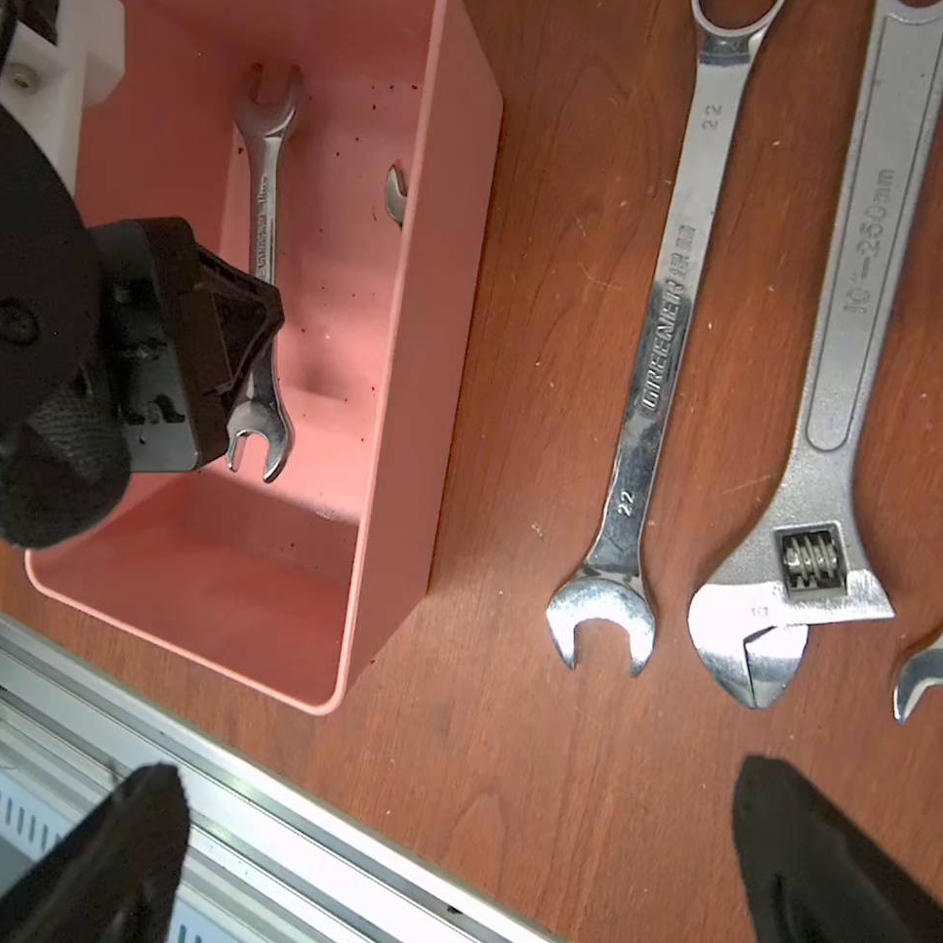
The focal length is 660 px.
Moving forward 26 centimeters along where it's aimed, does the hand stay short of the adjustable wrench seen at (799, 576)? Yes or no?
no
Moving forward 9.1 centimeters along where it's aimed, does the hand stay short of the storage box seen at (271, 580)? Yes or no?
yes
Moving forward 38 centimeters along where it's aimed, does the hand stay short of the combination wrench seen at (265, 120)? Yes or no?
no
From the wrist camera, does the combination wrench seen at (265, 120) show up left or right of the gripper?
In this image, the combination wrench seen at (265, 120) sits on the gripper's left.
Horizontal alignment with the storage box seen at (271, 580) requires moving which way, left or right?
Relative to my fingers, the storage box seen at (271, 580) is on my left.
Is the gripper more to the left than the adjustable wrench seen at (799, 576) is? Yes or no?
yes
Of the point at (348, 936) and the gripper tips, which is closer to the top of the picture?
The gripper tips are closer to the top edge than the point at (348, 936).
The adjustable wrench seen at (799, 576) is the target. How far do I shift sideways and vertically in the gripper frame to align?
The sideways and vertical offset from the gripper's axis to the adjustable wrench seen at (799, 576) is 11.3 centimeters right and 5.8 centimeters down.
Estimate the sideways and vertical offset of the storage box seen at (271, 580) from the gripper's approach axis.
To line the gripper up with the storage box seen at (271, 580) in its own frame, it should move 9.6 centimeters left and 10.2 centimeters down.
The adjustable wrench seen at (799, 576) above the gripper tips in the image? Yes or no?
Yes.
